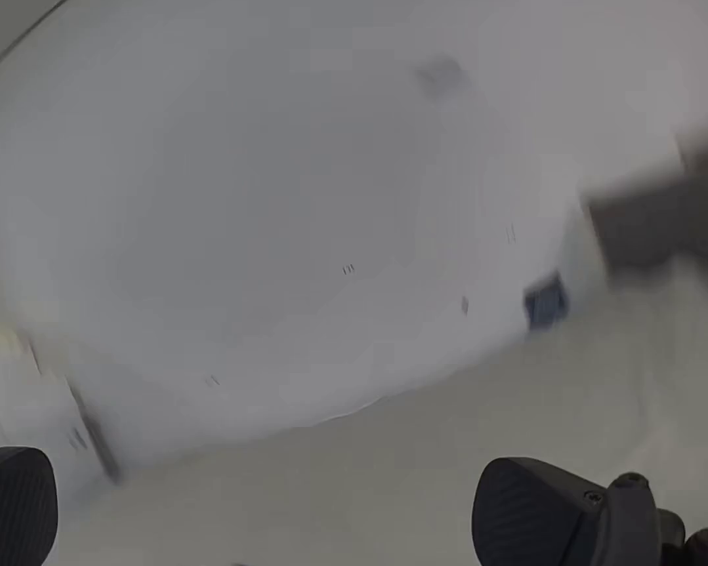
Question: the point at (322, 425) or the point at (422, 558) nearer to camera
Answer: the point at (422, 558)

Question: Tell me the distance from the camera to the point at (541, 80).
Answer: 131.7 centimeters

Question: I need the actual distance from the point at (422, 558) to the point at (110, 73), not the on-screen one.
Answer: 202.0 centimeters

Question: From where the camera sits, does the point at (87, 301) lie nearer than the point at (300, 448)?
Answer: no

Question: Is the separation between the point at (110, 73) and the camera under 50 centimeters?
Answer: no

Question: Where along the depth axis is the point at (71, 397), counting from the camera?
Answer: 118.4 centimeters

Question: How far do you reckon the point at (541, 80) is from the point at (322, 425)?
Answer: 157.6 centimeters

